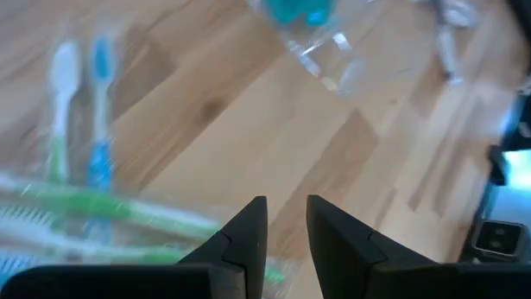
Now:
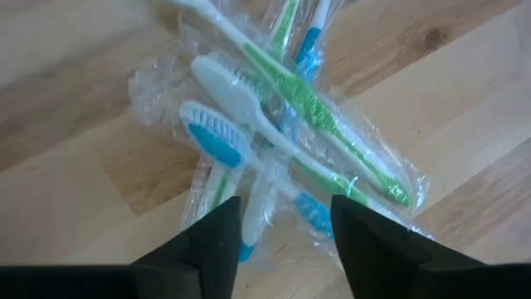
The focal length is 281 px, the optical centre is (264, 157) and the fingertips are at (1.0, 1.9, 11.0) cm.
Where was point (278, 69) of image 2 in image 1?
[62, 191]
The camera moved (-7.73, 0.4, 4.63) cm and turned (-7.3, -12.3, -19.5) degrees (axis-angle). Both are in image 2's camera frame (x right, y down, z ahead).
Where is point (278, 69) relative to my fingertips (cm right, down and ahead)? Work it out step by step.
Same point in image 1: (62, 191)
Lens distortion: small
Without the rotation = (62, 191) rotated by (7.3, 12.3, 19.5) degrees = (146, 102)
Disparity in x = 146 - 278 = -132 px
Pixels from centre = 146 - 264 = -118 px
Depth = (focal length * move right - pixels from centre * move ahead) / disparity = (281 * (-7.73) - (-118) * 4.63) / (-132) = (-2172.13 - (-546.34)) / (-132) = -1625.79 / (-132) = 12.3 cm
Right of the camera = (x - centre x) * depth / focal length = (278 - 264) * 12.3 / 281 = 0.6 cm
Down from the camera = (y - centre y) * depth / focal length = (69 - 157) * 12.3 / 281 = -3.9 cm
From the fingertips = (right, down, depth) - fingertips = (0.6, -3.9, 12.3) - (1.0, 1.9, 11.0) = (-0.4, -5.8, 1.3) cm
Between the fingers? no
